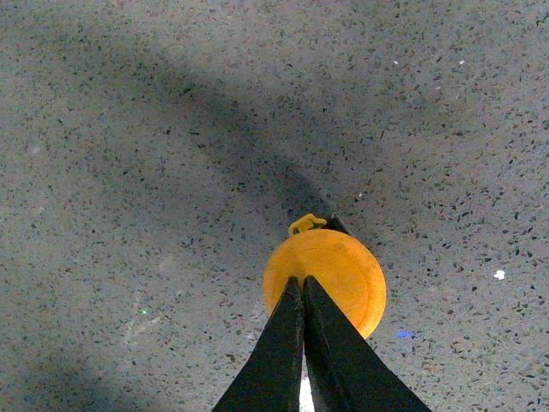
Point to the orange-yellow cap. (339,270)
